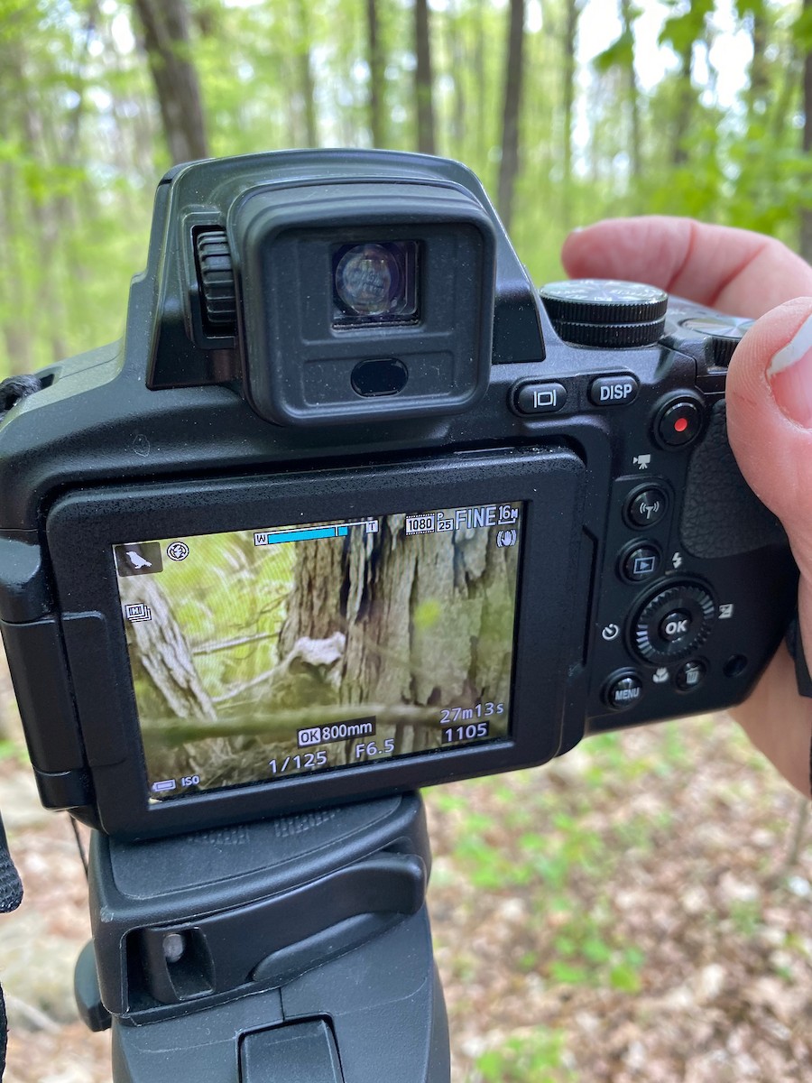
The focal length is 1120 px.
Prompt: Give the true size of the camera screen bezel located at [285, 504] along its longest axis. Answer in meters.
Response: 0.082 m

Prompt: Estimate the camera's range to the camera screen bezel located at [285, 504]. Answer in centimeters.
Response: 17.0 cm

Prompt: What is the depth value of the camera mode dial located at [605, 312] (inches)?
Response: 7.5 in

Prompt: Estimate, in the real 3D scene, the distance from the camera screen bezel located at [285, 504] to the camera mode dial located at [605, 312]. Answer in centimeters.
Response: 6.5 cm

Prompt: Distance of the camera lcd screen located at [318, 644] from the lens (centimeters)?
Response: 18.5 cm

